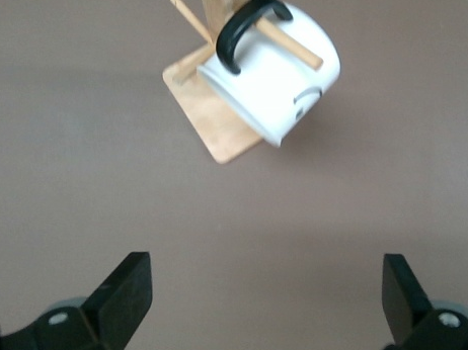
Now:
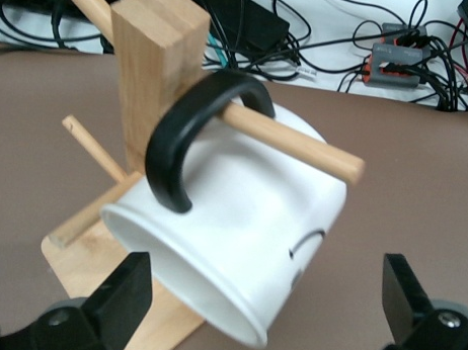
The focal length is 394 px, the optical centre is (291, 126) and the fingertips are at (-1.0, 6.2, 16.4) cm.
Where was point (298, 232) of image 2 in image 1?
[301, 89]
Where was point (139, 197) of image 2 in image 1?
[214, 63]
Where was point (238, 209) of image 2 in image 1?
[265, 74]
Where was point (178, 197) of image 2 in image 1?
[233, 67]
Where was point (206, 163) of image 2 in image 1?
[250, 46]
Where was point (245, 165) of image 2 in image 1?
[271, 50]
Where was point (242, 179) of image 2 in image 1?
[269, 58]
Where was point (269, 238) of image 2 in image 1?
[281, 92]
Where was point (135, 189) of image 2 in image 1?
[212, 59]
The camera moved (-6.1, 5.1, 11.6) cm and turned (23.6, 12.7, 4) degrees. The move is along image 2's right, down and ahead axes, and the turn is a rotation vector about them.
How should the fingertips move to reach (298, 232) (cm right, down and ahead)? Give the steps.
Match in image 1: (301, 89)
Lens distortion: small
Without the rotation = (301, 89) rotated by (-23.6, -12.7, -4) degrees = (213, 260)
Shift in x = 213 - 298 = -85 px
Pixels from centre = 213 - 291 = -78 px
Depth = (focal length · move right - pixels from centre · move ahead) / shift = (394 · (-6.1) - (-78) · 11.6) / (-85) = (-2403.4 - (-904.8)) / (-85) = -1498.6 / (-85) = 17.6 cm
Right of the camera = (x - centre x) · depth / focal length = (298 - 291) · 17.6 / 394 = 0.3 cm
Down from the camera = (y - centre y) · depth / focal length = (232 - 126) · 17.6 / 394 = 4.7 cm
Offset = (right, down, depth) - fingertips = (0.3, 4.7, 17.6) - (-1.0, 6.2, 16.4) = (1.3, -1.5, 1.2) cm
Between the fingers? maybe
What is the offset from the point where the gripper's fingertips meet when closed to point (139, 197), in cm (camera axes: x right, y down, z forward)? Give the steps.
Match in image 1: (214, 63)
Lens distortion: too large to triangulate
Depth by eye ≈ 16.0 cm
Right of the camera = (x - centre x) · depth / focal length = (139 - 291) · 16.0 / 394 = -6.2 cm
Down from the camera = (y - centre y) · depth / focal length = (197 - 126) · 16.0 / 394 = 2.9 cm
Offset = (right, down, depth) - fingertips = (-6.2, 2.9, 16.0) - (-1.0, 6.2, 16.4) = (-5.2, -3.3, -0.4) cm
Between the fingers? no
